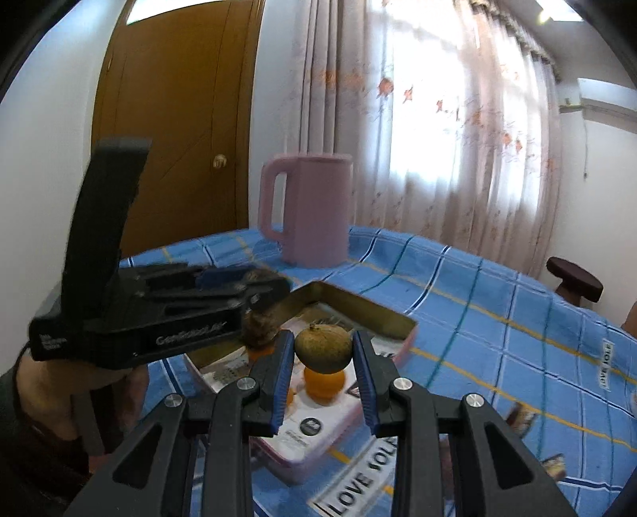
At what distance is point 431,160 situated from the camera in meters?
1.096

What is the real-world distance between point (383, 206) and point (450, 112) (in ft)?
2.312

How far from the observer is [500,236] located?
1.388m

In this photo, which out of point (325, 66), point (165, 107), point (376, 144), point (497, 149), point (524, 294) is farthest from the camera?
point (497, 149)

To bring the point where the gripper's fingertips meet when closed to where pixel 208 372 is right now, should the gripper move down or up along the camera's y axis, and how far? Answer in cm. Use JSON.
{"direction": "down", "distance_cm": 6.3}

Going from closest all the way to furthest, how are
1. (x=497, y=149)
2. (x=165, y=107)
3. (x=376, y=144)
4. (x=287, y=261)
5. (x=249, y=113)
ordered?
(x=287, y=261) < (x=165, y=107) < (x=249, y=113) < (x=376, y=144) < (x=497, y=149)

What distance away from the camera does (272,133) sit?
883 mm

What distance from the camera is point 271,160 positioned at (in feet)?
1.240

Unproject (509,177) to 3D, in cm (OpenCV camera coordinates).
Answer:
(130.1, -67.2, 122.3)

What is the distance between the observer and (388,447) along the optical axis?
155 millimetres

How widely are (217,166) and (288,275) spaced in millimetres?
801

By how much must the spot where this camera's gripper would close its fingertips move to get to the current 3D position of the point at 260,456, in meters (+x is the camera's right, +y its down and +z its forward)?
(-0.047, 0.103, 0.014)

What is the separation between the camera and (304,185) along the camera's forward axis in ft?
1.356

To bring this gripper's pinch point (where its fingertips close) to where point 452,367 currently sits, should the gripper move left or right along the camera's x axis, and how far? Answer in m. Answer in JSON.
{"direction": "right", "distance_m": 0.148}

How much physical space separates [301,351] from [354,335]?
0.085ft

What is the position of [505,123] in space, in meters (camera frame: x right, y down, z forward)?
(1.214, -0.990, 1.029)

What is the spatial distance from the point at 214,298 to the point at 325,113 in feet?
3.316

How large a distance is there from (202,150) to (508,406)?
1197 mm

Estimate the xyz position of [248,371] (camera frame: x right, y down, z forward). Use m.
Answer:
(-0.074, 0.099, 0.226)

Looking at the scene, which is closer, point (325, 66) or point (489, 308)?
point (489, 308)

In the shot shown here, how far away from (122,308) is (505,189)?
1.894 meters

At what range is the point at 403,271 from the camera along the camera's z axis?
44.1 cm

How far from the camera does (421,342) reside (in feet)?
0.911

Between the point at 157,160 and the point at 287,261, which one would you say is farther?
the point at 157,160

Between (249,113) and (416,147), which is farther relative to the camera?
(416,147)

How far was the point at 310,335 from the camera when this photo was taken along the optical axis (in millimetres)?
112

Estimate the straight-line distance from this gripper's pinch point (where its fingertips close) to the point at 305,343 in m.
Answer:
0.021
